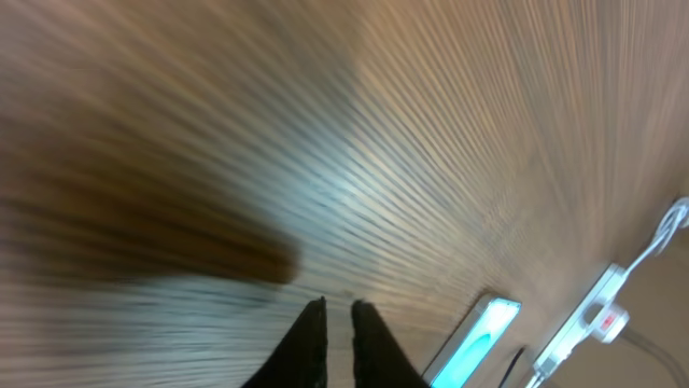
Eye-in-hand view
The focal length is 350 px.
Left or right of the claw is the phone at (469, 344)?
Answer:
right
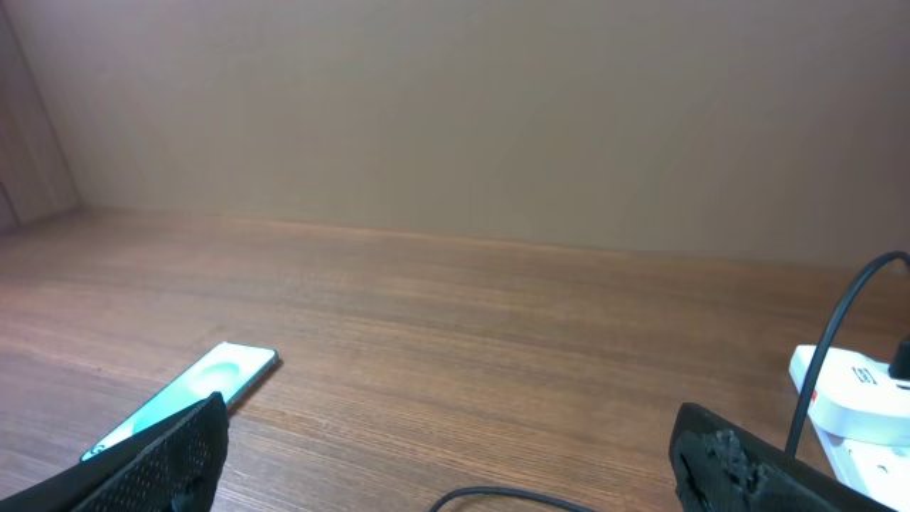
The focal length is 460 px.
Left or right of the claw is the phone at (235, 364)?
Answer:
left
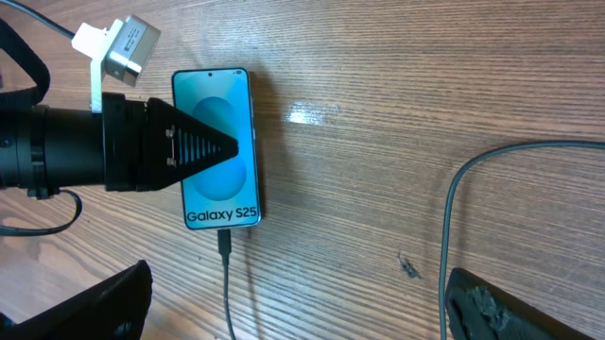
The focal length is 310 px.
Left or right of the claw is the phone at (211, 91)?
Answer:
left
